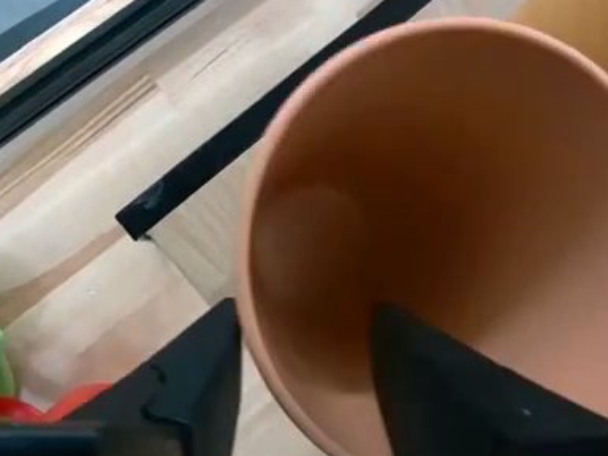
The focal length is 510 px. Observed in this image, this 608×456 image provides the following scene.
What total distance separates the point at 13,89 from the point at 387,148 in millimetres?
292

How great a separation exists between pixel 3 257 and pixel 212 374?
1.034 feet

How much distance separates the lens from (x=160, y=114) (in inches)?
13.71

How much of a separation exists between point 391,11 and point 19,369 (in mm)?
309

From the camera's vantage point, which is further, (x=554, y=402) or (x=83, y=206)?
(x=83, y=206)

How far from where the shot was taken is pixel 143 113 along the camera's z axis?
346 millimetres

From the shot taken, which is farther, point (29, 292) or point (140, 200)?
point (29, 292)

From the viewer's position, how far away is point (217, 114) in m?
0.356

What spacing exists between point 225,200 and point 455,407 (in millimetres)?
155

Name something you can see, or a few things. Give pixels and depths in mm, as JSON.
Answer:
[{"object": "peach tumbler", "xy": [472, 184], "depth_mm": 133}]

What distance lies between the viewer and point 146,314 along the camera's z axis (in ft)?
1.115

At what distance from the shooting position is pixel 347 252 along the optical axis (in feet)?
0.569

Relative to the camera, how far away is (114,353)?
0.335m

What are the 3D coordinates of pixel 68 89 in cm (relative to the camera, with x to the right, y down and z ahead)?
(-15.9, -9.3, 33.4)

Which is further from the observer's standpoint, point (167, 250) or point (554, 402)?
point (167, 250)

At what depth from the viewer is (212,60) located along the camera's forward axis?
0.356 m

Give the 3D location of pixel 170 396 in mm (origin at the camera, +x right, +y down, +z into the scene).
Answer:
(-17, 21, 62)

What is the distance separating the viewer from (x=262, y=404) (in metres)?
0.352
